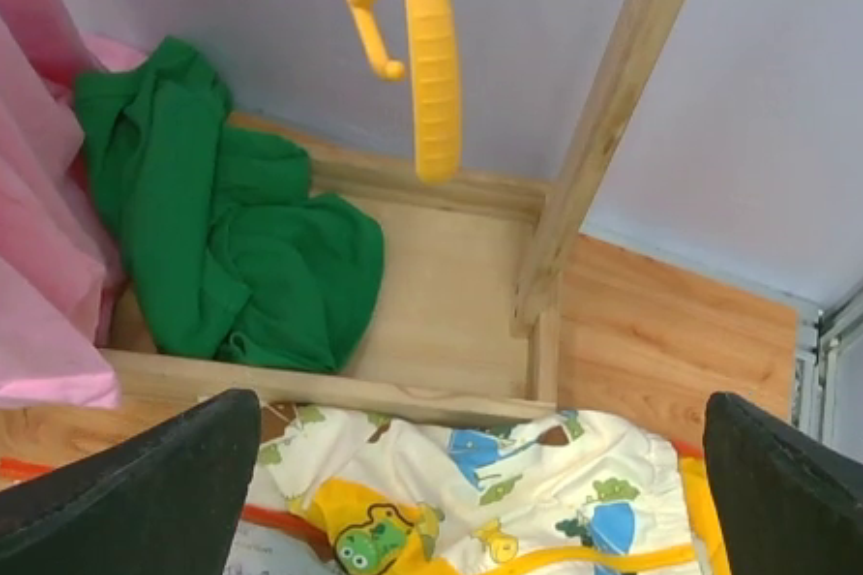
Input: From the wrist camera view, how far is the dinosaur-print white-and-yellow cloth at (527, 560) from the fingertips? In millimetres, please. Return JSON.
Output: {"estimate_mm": 393}
